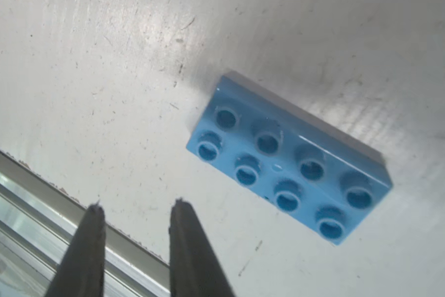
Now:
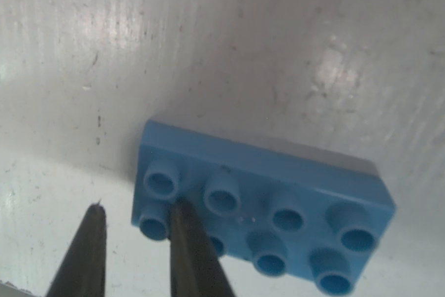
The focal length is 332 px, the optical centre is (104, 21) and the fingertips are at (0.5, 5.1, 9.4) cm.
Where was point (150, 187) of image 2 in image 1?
[215, 120]
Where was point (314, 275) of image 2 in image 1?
[316, 219]
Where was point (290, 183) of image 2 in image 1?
[318, 148]
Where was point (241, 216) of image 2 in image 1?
[276, 161]
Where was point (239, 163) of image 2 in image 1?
[283, 122]
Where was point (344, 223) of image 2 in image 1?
[353, 184]
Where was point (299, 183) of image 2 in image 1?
[324, 150]
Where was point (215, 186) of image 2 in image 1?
[266, 132]
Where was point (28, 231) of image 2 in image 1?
[94, 147]
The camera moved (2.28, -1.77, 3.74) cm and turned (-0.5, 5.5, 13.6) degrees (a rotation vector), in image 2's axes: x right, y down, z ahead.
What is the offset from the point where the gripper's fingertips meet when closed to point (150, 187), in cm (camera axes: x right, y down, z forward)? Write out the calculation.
Match in image 1: (215, 120)
Lens distortion: small
With the camera's turn undone = (215, 120) rotated by (0.5, -5.5, -13.6) degrees = (200, 90)
Disparity in y = 90 − 187 = -97 px
Pixels from centre = 90 − 21 = 69 px
Depth = (focal length × move down − pixels from centre × move ahead) ÷ disparity = (332 × (-1.77) − 69 × 3.74) ÷ (-97) = (-587.64 − 258.06) ÷ (-97) = -845.7 ÷ (-97) = 8.7 cm
Right of the camera ≈ 1.2 cm
Down from the camera ≈ 4.1 cm
Offset = (right, down, depth) − fingertips = (1.2, 4.1, 8.7) − (0.5, 5.1, 9.4) = (0.7, -1.0, -0.7) cm
Is that point where the fingertips would close? maybe
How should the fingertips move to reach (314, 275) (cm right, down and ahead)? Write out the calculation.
Match in image 1: (316, 219)
Lens distortion: small
With the camera's turn undone = (316, 219) rotated by (0.5, -5.5, -13.6) degrees = (310, 155)
Disparity in y = 155 − 275 = -120 px
Pixels from centre = 155 − 21 = 134 px
Depth = (focal length × move down − pixels from centre × move ahead) ÷ disparity = (332 × (-1.77) − 134 × 3.74) ÷ (-120) = (-587.64 − 501.16) ÷ (-120) = -1088.8 ÷ (-120) = 9.1 cm
Right of the camera ≈ 5.8 cm
Down from the camera ≈ 6.5 cm
Offset = (right, down, depth) − fingertips = (5.8, 6.5, 9.1) − (0.5, 5.1, 9.4) = (5.3, 1.4, -0.3) cm
Is that point where the fingertips would close? no
